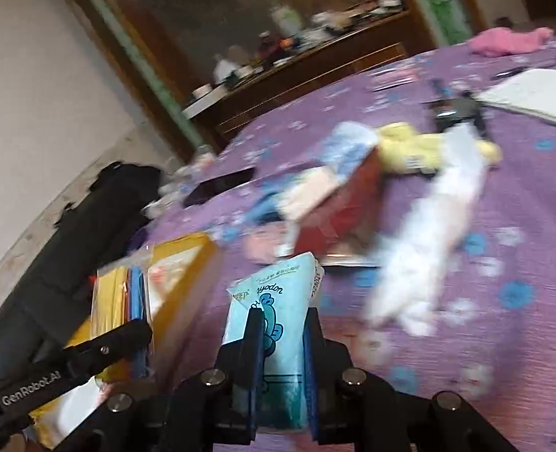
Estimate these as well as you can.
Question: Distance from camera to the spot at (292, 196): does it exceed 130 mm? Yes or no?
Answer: yes

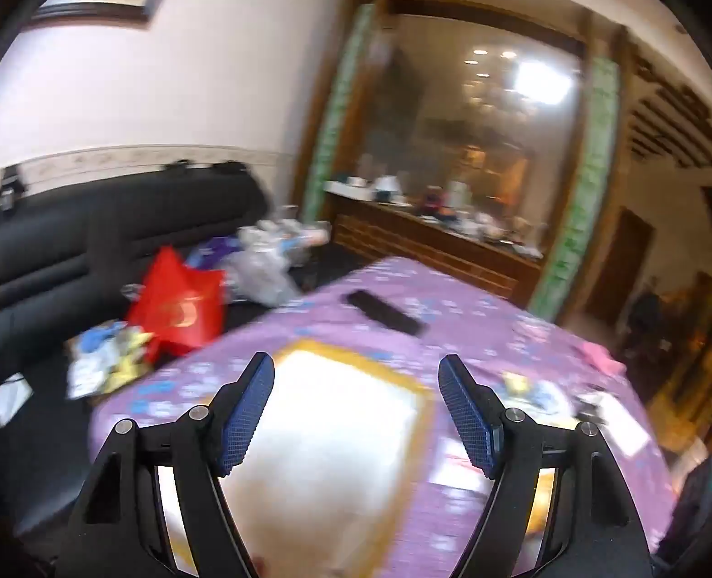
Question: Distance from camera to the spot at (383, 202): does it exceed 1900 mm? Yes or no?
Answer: no

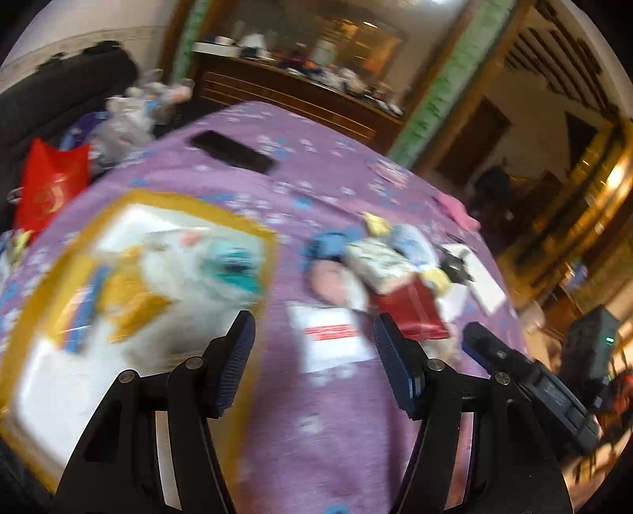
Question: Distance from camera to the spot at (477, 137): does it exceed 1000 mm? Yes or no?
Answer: yes

